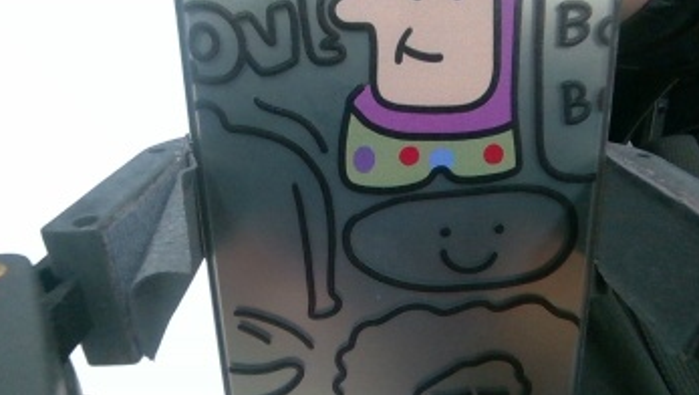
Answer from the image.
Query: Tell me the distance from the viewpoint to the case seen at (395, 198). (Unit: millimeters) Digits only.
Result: 79
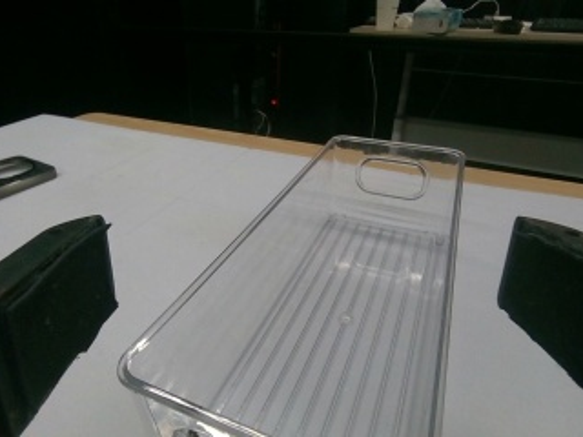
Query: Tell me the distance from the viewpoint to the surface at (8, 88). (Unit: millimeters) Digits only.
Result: 1195
